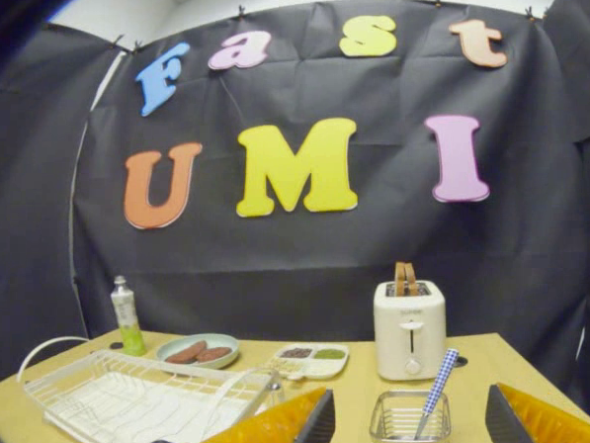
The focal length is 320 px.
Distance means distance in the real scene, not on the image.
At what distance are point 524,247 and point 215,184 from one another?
914 millimetres

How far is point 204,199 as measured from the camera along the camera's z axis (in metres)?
0.938

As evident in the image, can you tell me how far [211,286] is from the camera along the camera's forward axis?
2.936ft

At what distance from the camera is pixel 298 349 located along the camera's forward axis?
2.143 feet

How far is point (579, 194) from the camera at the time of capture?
65.3 centimetres

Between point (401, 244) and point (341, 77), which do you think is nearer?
point (401, 244)

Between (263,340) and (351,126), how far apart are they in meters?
0.728

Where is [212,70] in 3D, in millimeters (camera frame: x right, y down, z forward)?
(-364, -630, 1022)

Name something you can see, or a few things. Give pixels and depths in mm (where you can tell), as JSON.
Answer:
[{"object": "green-capped bottle", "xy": [126, 315]}, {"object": "white wire dish rack", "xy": [139, 399]}, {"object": "small sauce tray", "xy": [311, 360], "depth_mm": 580}, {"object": "white toaster", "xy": [411, 329], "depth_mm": 437}, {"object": "spoon", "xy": [438, 384]}]

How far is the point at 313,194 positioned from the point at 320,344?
1.452 ft

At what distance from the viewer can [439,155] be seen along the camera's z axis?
0.799 m

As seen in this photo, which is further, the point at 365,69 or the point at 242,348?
the point at 365,69

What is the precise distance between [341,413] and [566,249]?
785 millimetres

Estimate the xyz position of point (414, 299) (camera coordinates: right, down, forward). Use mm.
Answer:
(183, 138, 456)

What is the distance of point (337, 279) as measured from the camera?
815 millimetres

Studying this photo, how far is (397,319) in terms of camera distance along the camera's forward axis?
0.452 meters

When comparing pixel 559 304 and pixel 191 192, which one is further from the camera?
pixel 191 192

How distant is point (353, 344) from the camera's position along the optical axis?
68.1 cm
